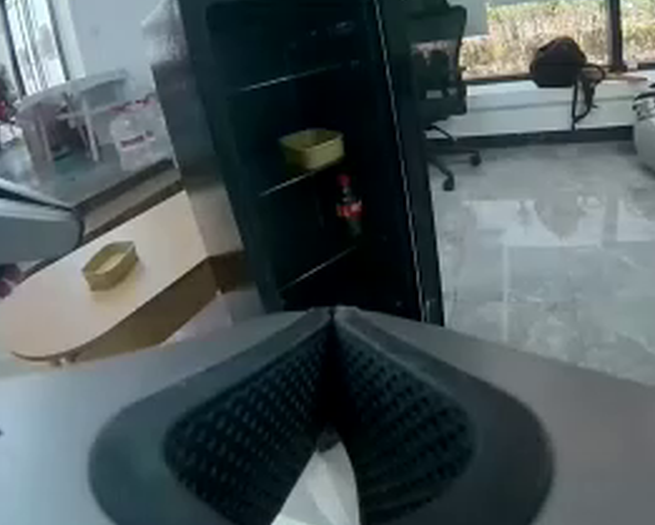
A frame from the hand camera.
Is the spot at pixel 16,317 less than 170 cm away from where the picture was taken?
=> Yes
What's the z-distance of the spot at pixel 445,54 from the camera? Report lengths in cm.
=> 199 cm
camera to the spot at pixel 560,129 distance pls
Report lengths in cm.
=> 203 cm
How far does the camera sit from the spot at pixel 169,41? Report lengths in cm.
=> 52 cm
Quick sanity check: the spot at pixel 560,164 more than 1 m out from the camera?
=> Yes
